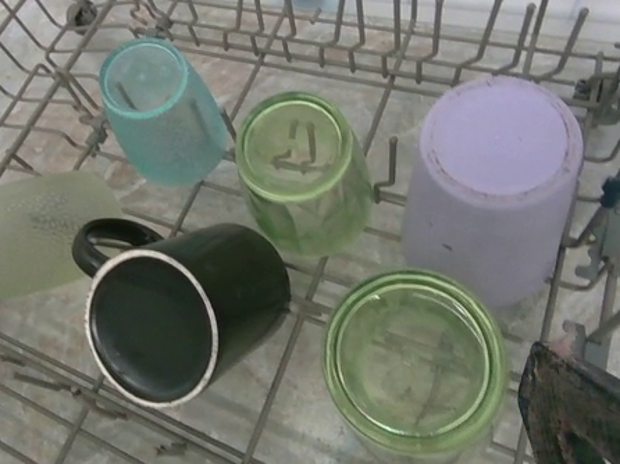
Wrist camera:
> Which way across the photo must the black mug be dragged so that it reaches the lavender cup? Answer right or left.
Right
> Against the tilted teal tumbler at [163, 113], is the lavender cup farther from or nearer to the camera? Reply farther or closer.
Closer
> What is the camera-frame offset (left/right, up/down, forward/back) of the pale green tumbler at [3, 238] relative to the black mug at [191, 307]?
108 millimeters left, 29 millimeters up and 39 millimeters forward
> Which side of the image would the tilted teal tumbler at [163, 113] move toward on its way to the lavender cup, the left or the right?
Right
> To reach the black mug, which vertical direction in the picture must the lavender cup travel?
Down
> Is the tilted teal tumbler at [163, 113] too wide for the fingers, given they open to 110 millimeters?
Nope
